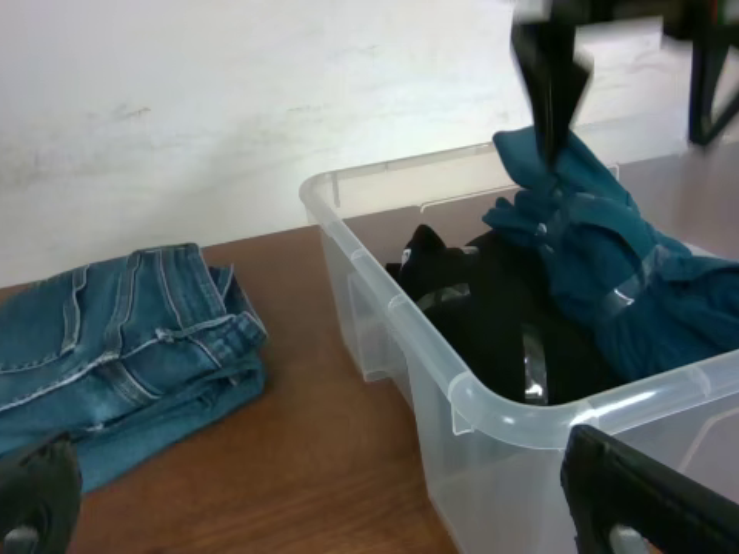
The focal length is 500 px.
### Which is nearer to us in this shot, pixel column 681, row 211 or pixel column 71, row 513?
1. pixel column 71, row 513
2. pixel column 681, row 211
1.

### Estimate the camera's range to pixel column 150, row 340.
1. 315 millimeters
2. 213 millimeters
1.

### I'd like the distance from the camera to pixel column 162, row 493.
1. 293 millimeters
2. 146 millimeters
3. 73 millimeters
1.

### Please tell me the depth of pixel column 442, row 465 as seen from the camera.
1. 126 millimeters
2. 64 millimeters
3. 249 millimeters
3.

